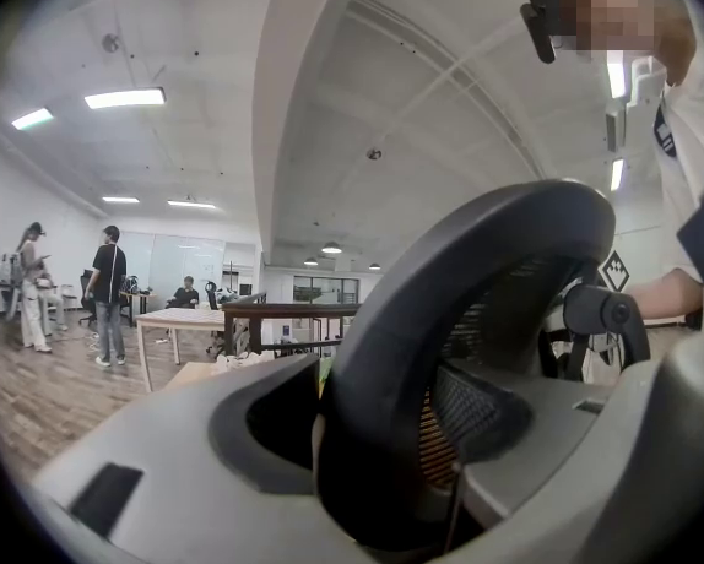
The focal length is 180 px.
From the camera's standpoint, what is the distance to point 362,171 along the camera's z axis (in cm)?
315.6

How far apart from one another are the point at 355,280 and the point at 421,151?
4667 mm

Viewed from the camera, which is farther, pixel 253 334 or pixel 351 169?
pixel 351 169

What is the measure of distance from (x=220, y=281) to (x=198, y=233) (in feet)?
4.460

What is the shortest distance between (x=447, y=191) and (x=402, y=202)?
1096 millimetres

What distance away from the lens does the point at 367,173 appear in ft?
10.580

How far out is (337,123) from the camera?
208.8 centimetres

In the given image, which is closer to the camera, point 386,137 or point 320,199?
point 386,137

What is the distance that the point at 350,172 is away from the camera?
126.68 inches

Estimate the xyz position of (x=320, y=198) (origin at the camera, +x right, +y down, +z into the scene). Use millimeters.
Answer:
(-771, -2014, 4166)

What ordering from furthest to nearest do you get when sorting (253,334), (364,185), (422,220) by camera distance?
(422,220) > (364,185) > (253,334)

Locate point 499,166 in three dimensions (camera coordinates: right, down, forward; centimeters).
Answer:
(272.2, -213.3, 243.8)

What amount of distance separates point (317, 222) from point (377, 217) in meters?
1.827

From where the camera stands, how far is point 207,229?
3962 millimetres

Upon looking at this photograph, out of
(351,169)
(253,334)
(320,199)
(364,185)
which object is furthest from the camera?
(320,199)

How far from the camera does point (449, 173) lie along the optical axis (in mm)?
2960

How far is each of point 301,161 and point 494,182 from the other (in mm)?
3942

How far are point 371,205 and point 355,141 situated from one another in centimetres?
207.8

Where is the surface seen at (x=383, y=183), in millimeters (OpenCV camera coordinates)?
(638, -2068, 3515)

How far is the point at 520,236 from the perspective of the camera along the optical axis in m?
0.054

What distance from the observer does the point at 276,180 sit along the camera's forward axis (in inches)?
66.30

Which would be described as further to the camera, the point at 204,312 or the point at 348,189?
the point at 348,189

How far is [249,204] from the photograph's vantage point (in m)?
4.368
